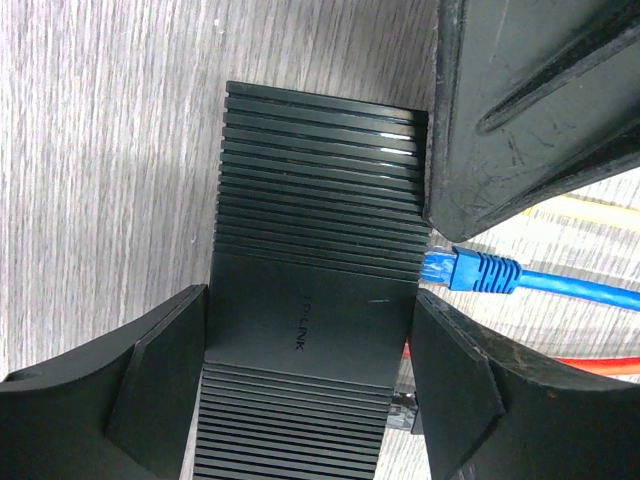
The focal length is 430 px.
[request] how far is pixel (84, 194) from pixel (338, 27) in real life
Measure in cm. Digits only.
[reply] 10.6
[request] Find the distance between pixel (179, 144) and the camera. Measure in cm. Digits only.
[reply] 14.9
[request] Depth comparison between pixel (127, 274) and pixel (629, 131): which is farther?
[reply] pixel (127, 274)
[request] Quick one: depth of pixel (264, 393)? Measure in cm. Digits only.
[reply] 14.3
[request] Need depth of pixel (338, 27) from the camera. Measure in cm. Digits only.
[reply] 13.8
